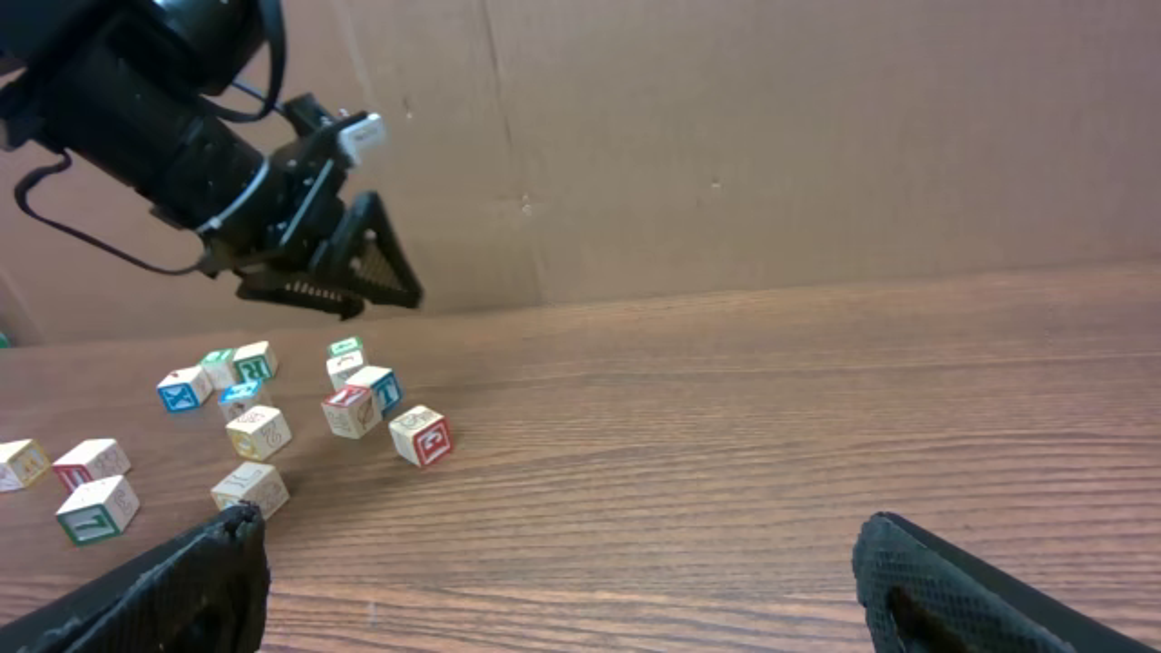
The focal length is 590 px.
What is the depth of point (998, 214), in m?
0.541
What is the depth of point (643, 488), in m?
0.365
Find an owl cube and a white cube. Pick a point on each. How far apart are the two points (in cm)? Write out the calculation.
Owl cube: at (95, 516), depth ≈ 39.8 cm
White cube: at (251, 487), depth ≈ 38.4 cm
Offset across the image ≈ 11.8 cm
Depth offset = 39.8 − 38.4 = 1.4 cm
Total distance = √(offset across the image² + depth offset²) = √(11.8² + 1.4²) = 11.9 cm
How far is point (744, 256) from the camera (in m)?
0.596
